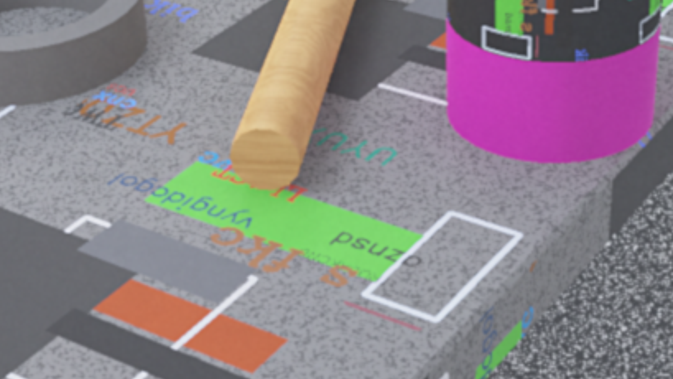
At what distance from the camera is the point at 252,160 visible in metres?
0.56

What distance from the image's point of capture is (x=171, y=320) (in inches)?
19.93

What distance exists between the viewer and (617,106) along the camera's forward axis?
22.52 inches

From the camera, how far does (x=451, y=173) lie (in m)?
0.57

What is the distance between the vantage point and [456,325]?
1.640 feet

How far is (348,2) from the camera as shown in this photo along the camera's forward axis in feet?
2.15
